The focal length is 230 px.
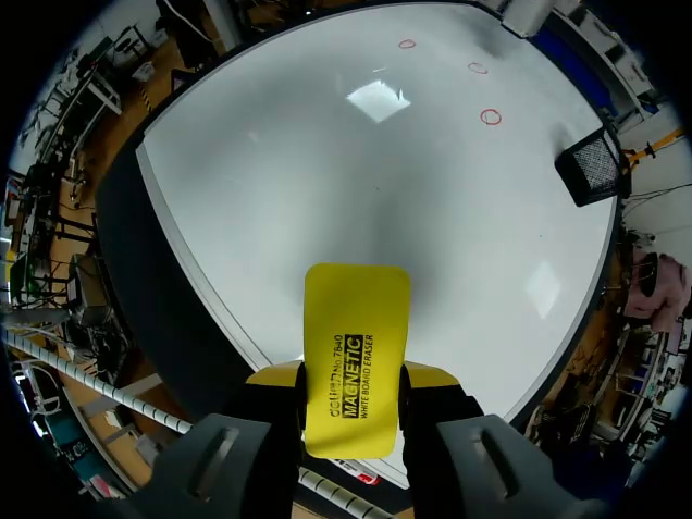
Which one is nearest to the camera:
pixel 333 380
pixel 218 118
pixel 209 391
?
pixel 333 380

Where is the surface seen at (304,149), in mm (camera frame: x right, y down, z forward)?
(-38, -98, 186)

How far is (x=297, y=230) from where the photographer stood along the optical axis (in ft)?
0.586

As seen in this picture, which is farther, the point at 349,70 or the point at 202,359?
the point at 349,70

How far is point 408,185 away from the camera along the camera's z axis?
0.598ft

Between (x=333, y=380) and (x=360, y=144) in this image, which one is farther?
(x=360, y=144)

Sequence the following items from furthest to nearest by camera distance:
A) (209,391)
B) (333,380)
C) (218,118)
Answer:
(218,118) → (209,391) → (333,380)

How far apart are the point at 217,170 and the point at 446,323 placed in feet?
0.823

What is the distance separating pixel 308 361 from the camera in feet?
0.299

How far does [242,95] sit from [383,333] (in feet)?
0.925

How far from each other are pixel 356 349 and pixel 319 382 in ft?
0.074

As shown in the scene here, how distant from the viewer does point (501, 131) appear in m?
0.191

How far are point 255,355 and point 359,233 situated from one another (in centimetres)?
13.1

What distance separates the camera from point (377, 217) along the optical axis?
0.589ft

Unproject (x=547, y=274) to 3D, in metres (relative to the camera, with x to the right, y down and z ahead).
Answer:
(0.215, 0.015, 0.174)

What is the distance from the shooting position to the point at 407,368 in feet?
0.295

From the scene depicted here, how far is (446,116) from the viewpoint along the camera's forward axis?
0.627 feet

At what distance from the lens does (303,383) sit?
8.6 centimetres

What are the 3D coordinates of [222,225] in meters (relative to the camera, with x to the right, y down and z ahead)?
(-0.109, -0.030, 0.180)

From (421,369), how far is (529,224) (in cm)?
19.9

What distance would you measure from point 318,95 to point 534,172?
25.8cm

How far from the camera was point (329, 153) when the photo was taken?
186 millimetres

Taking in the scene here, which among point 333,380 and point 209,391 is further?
point 209,391
